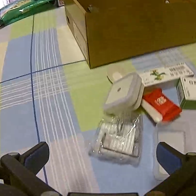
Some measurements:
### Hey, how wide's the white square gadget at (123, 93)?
6.0 centimetres

